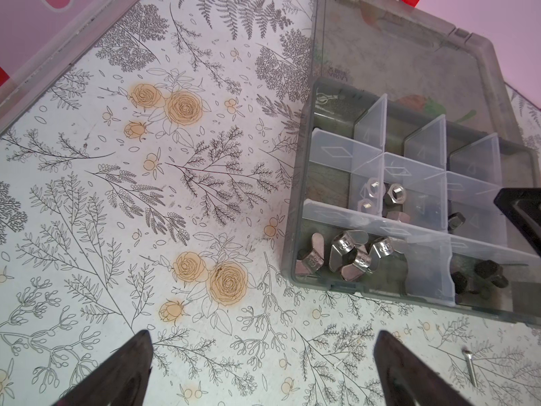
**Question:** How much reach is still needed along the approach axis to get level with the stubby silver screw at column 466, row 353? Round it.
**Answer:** 10 centimetres

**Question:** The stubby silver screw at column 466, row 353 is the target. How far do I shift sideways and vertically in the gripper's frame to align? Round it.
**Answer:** right: 23 centimetres; down: 16 centimetres

